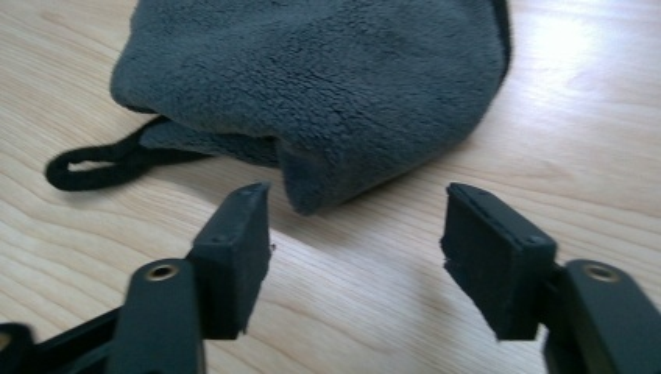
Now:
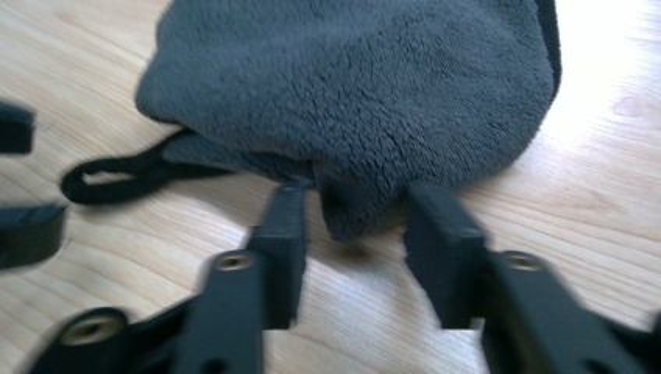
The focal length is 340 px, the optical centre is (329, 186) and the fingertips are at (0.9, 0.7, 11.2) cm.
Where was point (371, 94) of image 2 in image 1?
[320, 74]
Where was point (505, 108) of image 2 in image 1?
[456, 84]
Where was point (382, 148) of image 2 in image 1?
[329, 123]
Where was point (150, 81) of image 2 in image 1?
[120, 71]
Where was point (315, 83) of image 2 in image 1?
[266, 65]
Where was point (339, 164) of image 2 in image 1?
[289, 138]
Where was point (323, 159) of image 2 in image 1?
[275, 135]
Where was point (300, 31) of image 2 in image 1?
[257, 19]
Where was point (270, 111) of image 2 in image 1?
[226, 92]
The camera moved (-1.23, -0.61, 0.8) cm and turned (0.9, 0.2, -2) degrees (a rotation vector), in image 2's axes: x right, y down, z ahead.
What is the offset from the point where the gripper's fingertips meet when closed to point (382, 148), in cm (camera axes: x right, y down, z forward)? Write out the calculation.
In image 1: (329, 123)
Lens distortion: small
With the camera's turn undone = (329, 123) rotated by (-0.9, -0.2, 2) degrees = (330, 129)
Disparity in x = 330 − 382 = -52 px
Pixels from centre = 330 − 329 = 1 px
Depth = (focal length × move right − pixels from centre × move ahead) / disparity = (340 × (-1.23) − 1 × 0.8) / (-52) = (-418.2 − 0.8) / (-52) = -419 / (-52) = 8.1 cm
Right of the camera = (x − centre x) × depth / focal length = (382 − 329) × 8.1 / 340 = 1.3 cm
Down from the camera = (y − centre y) × depth / focal length = (148 − 186) × 8.1 / 340 = -0.9 cm
Offset = (right, down, depth) − fingertips = (1.3, -0.9, 8.1) − (0.9, 0.7, 11.2) = (0.4, -1.6, -3.1) cm
Would the fingertips close on that exact spot? no
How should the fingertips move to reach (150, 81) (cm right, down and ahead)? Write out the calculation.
In image 1: (120, 71)
Lens distortion: small
With the camera's turn undone = (120, 71) rotated by (-0.9, -0.2, 2) degrees = (124, 69)
Disparity in x = 124 − 150 = -26 px
Pixels from centre = 124 − 329 = -205 px
Depth = (focal length × move right − pixels from centre × move ahead) / disparity = (340 × (-1.23) − (-205) × 0.8) / (-26) = (-418.2 − (-164)) / (-26) = -254.2 / (-26) = 9.8 cm
Right of the camera = (x − centre x) × depth / focal length = (150 − 329) × 9.8 / 340 = -5.2 cm
Down from the camera = (y − centre y) × depth / focal length = (81 − 186) × 9.8 / 340 = -3.0 cm
Offset = (right, down, depth) − fingertips = (-5.2, -3.0, 9.8) − (0.9, 0.7, 11.2) = (-6.1, -3.7, -1.4) cm
Would the fingertips close on that exact spot? no
